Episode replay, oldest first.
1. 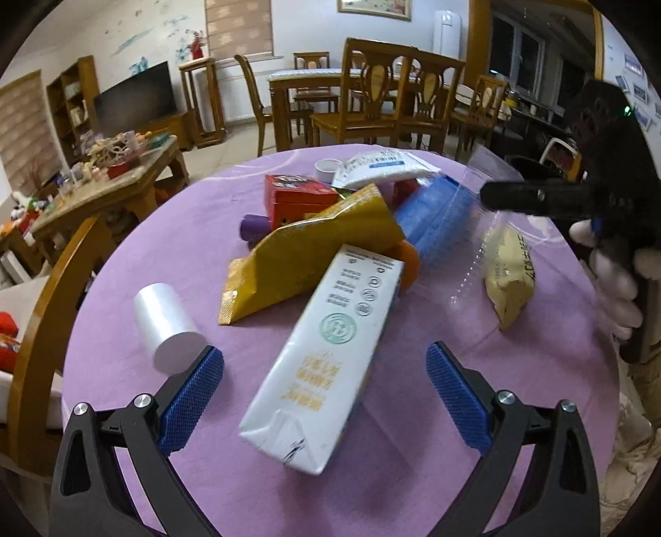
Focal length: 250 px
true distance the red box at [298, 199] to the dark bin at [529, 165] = 571 mm.
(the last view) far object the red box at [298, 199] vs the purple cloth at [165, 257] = The purple cloth.
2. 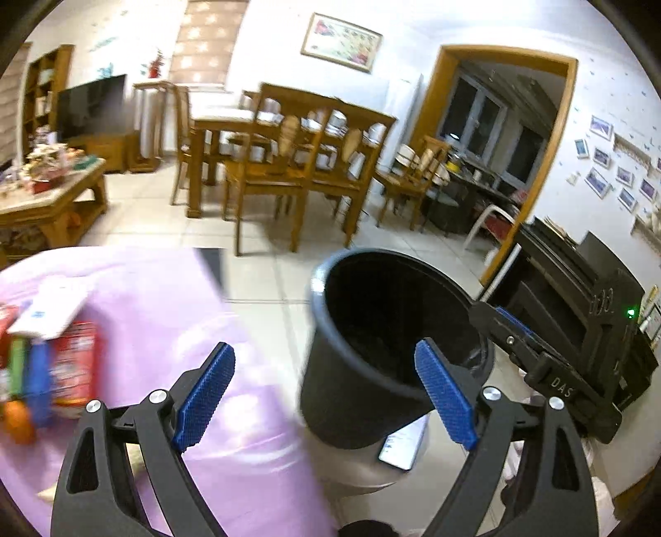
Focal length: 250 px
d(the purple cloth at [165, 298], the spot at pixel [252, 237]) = 1558 mm.
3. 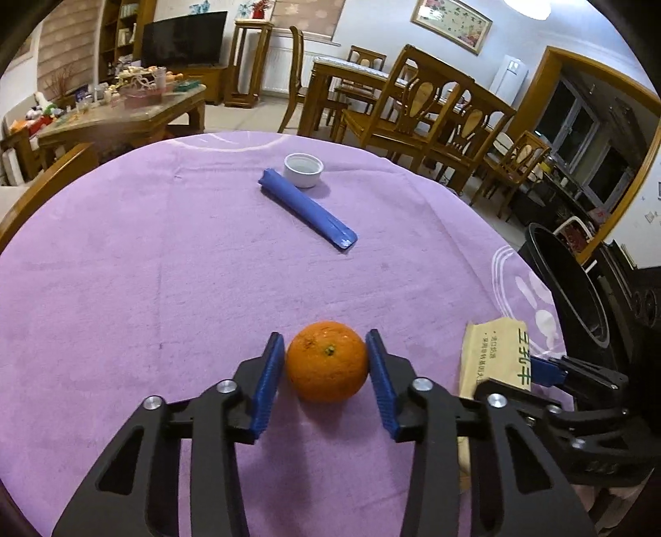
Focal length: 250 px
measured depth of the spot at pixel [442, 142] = 1455 mm.
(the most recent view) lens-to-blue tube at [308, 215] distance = 177 mm.
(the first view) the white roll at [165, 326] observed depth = 129 mm.
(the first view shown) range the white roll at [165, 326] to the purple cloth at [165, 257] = 118 mm.
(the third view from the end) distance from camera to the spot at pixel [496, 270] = 165 mm.
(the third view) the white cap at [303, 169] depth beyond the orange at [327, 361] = 122 mm.
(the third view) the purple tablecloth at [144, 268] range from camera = 121 mm.
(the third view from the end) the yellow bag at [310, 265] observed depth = 155 mm.
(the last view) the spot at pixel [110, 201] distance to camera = 141 mm.
